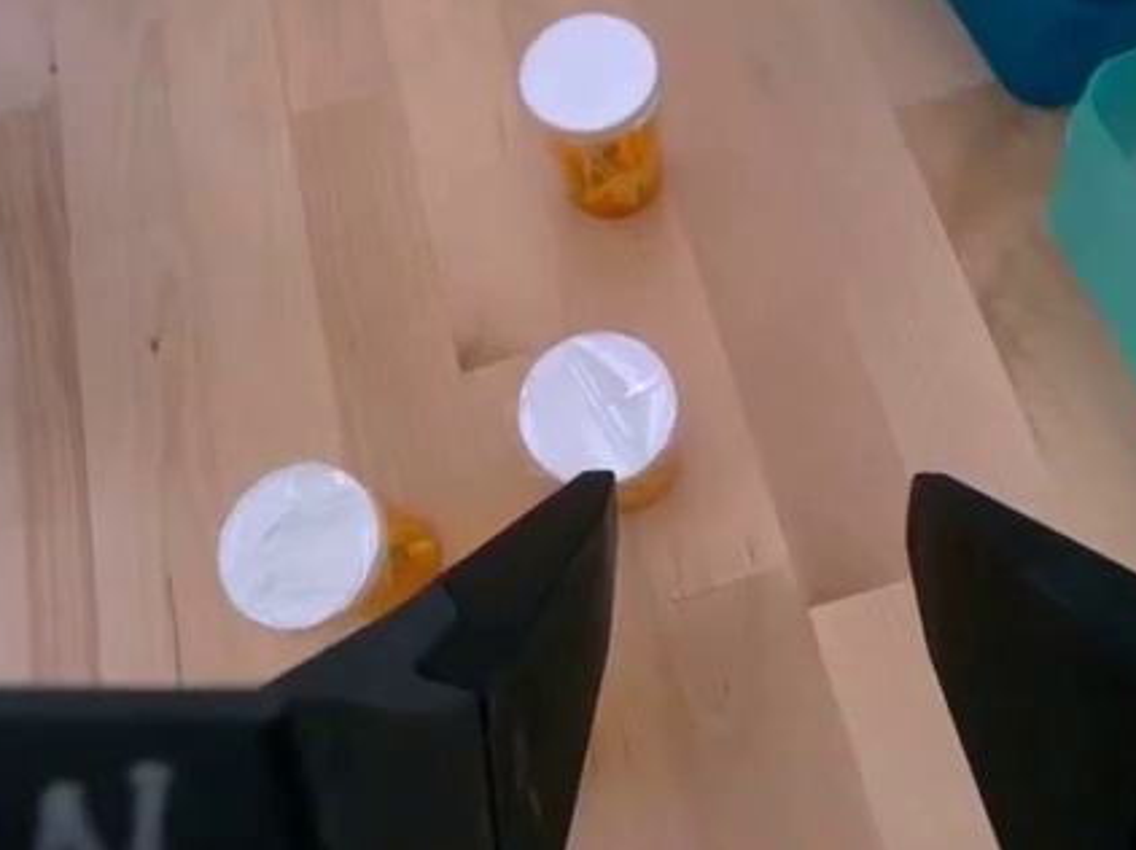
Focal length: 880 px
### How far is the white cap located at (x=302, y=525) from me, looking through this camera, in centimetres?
23.9 cm

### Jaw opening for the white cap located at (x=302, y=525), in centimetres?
4.5 cm

